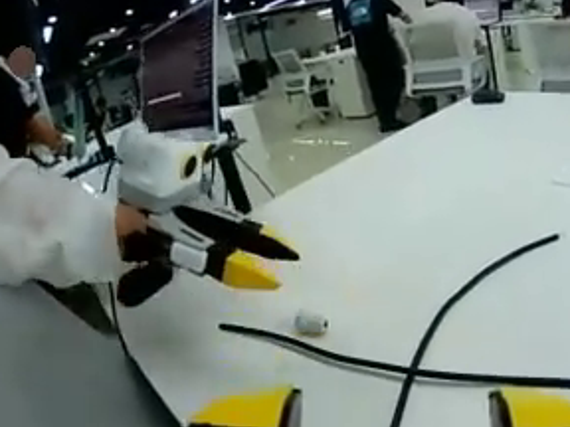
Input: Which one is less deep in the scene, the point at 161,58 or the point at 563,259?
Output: the point at 563,259
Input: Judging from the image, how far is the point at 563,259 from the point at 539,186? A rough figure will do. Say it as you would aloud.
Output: two hundred one millimetres
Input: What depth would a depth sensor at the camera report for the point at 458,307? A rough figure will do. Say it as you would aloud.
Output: three hundred seventy-eight millimetres
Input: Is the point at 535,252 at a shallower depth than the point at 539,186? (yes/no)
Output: yes
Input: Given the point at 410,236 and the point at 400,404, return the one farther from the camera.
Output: the point at 410,236
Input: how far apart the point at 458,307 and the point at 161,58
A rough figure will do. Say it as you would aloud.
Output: seven hundred forty-four millimetres
